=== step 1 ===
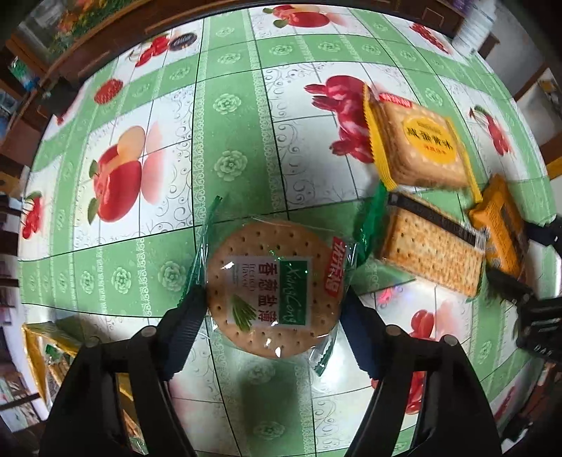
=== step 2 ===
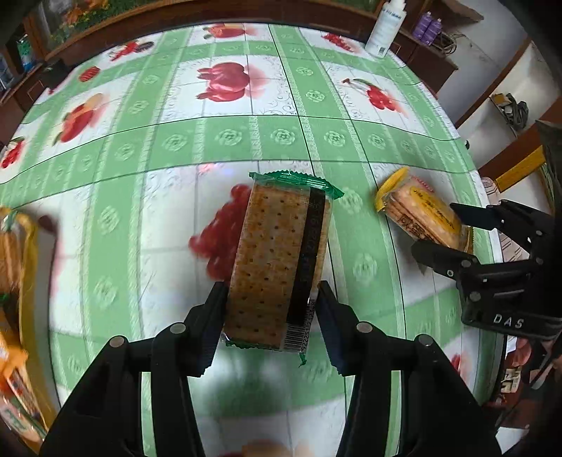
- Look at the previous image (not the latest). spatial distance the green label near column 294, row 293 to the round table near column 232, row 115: 12.7 centimeters
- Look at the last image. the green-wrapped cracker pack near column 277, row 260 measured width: 4.3 centimeters
